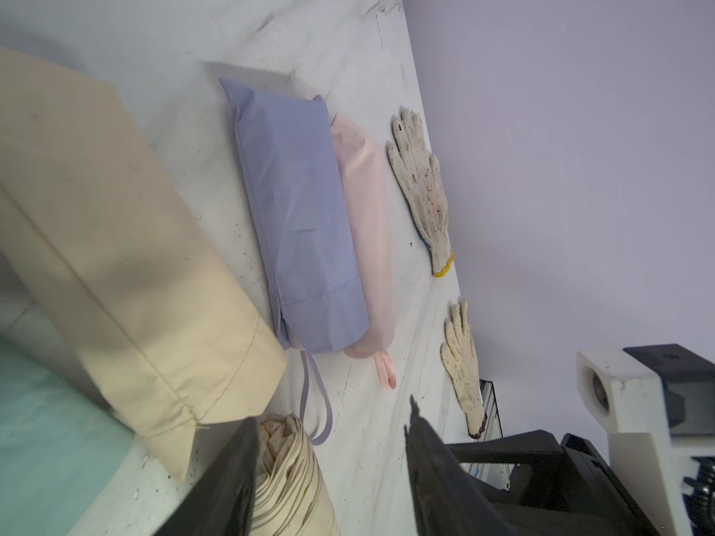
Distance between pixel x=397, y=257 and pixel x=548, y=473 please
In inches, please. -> 9.0 in.
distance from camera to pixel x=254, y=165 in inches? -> 7.1 in.
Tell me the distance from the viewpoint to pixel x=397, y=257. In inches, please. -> 14.6 in.
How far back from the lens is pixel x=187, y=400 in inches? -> 4.9 in.
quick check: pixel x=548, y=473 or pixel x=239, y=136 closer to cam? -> Pixel x=239, y=136.
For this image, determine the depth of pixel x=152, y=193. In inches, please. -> 4.7 in.
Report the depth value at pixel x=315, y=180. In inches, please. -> 7.6 in.
